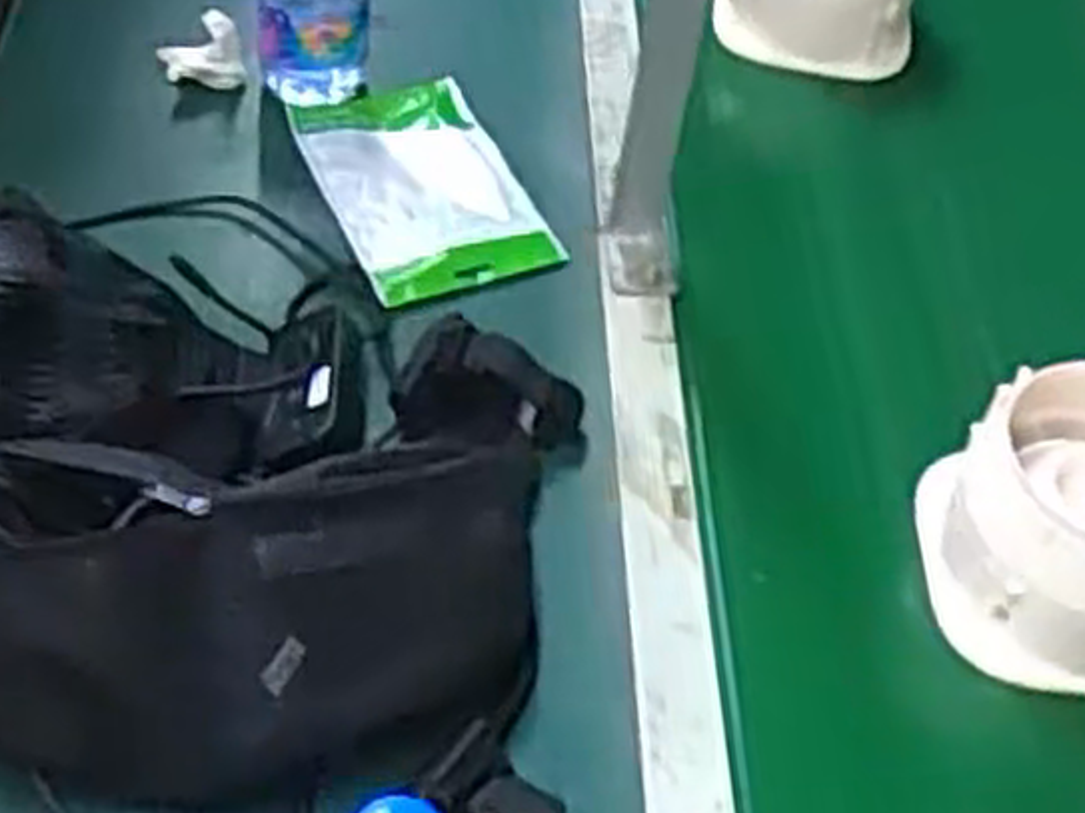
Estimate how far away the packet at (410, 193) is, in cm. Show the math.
Opposite edges: (287, 111), (568, 259)
Real size ≈ 19.7 cm
Apparent size = √((568 - 287)² + (259 - 111)²) = 318 px
Focal length ≈ 1570 px
Distance = focal length × real size / apparent size = 1570 × 19.7 / 318 = 97.3 cm
